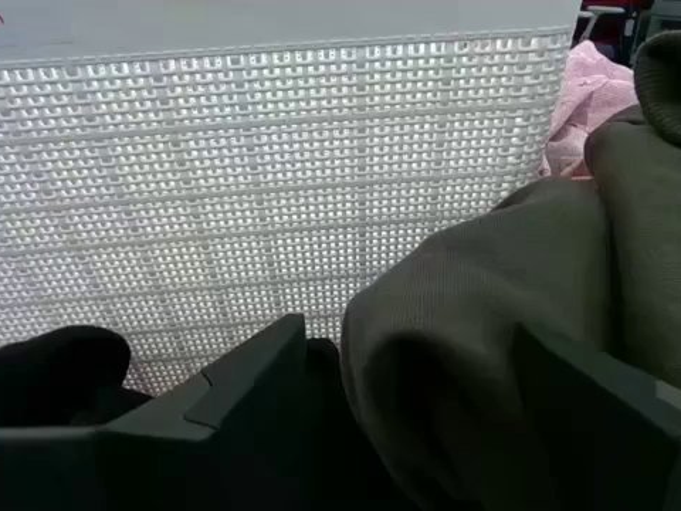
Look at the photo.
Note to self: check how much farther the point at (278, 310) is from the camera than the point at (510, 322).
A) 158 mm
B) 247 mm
A
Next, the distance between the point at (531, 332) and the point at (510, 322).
7 mm.
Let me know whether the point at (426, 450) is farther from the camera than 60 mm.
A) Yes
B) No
A
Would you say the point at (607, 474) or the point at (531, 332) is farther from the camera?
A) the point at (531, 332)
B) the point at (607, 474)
A
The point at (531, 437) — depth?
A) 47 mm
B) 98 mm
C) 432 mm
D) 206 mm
B
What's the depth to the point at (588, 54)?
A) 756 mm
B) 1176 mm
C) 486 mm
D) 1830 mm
C
